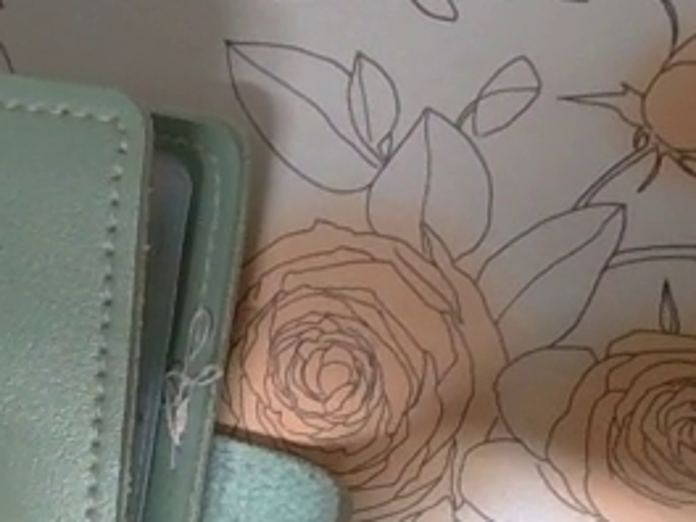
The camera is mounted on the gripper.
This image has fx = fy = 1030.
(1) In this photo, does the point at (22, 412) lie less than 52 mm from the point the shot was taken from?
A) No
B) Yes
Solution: A
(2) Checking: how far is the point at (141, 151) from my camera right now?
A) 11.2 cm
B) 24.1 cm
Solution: A
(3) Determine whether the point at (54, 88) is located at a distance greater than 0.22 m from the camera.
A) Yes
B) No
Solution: B
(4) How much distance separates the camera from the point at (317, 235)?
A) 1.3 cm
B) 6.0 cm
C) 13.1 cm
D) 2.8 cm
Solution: C
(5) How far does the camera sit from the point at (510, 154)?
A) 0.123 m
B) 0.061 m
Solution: A
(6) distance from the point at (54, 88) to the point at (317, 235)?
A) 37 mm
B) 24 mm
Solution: A
